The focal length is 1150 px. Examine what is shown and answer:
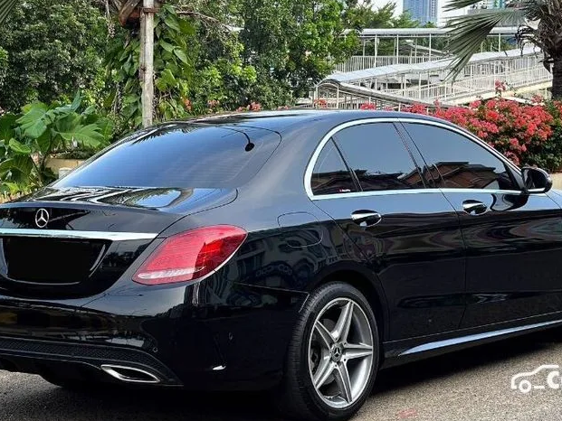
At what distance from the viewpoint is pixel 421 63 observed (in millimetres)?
70102

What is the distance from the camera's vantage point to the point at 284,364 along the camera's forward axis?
5.31 meters

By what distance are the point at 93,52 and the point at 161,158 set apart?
102 feet

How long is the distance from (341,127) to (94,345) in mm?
1876

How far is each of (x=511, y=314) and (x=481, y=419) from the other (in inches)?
47.9

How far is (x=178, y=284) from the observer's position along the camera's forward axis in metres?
4.99

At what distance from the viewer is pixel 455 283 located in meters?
6.29

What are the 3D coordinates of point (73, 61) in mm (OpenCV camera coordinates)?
(-6157, -4424, 34111)

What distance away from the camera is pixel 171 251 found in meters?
5.04

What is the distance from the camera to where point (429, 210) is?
6.24m

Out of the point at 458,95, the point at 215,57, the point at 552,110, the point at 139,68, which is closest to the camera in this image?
the point at 139,68

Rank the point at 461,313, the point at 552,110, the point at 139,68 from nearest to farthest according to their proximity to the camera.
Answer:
1. the point at 461,313
2. the point at 139,68
3. the point at 552,110

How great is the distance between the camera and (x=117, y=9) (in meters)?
13.5

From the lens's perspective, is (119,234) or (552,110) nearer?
(119,234)

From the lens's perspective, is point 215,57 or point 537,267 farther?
point 215,57

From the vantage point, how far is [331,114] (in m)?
6.23

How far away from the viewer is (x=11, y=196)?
528 inches

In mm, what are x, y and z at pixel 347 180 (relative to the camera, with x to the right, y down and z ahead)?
(343, -157, 5951)

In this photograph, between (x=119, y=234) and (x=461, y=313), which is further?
(x=461, y=313)

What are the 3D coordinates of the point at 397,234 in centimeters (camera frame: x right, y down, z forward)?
(61, 12, 596)

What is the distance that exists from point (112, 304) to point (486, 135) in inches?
555

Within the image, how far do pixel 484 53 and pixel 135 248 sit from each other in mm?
73188

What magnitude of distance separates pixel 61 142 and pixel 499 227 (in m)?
8.31
